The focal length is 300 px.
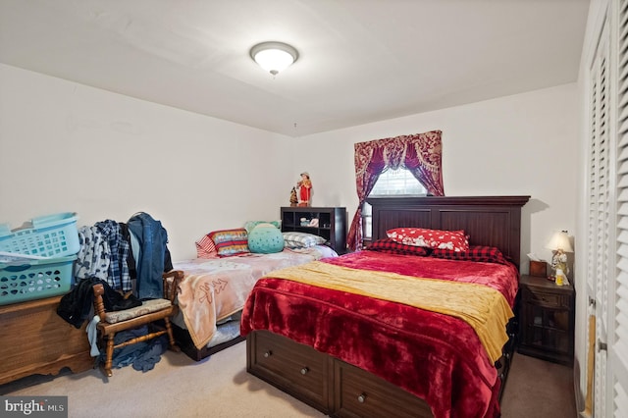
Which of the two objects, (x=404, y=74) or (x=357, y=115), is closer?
(x=404, y=74)

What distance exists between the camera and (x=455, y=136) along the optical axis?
3557 mm

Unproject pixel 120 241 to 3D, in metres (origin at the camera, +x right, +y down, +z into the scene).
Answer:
(-1.77, 0.30, 2.79)

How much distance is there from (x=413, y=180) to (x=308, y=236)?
5.22 feet

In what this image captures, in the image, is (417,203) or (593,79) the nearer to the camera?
(593,79)

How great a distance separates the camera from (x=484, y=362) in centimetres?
146

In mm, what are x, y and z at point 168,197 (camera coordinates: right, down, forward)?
(-1722, -133, 3600)

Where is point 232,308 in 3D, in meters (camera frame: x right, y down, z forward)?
(-0.78, 0.95, 2.91)

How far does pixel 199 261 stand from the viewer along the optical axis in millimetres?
3547

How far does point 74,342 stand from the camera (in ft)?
8.18

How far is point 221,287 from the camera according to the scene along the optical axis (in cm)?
286

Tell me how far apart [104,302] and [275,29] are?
2.51 metres

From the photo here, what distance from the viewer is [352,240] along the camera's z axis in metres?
4.41

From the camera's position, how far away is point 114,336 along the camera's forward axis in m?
2.57

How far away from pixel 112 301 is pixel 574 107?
14.7 ft

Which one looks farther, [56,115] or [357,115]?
[357,115]

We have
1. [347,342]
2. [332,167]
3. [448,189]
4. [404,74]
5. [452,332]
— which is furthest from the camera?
[332,167]

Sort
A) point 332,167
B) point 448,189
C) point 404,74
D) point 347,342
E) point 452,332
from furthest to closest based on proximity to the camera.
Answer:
point 332,167 → point 448,189 → point 404,74 → point 347,342 → point 452,332

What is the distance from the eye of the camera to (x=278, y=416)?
1955mm

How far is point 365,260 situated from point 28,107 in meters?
3.32

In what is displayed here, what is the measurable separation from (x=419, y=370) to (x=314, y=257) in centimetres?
245

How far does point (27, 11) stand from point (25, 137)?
4.23 feet

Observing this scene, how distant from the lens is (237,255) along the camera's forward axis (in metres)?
3.83
